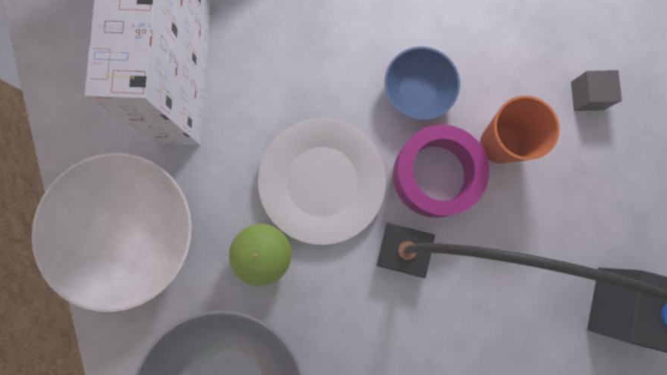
quick q: the block at pixel column 596, row 90 under 90cm from the cam? Reply YES or NO.
YES.
What's the camera depth reading for the cup at pixel column 521, row 131?
About 63.4cm.
The bowl at pixel column 111, row 232 — depth?
About 62.3cm.
How far back from the lens is point column 305, row 165?
About 63.8cm.
Point column 159, row 129 closer than point column 11, row 269? Reply YES or NO.
YES.
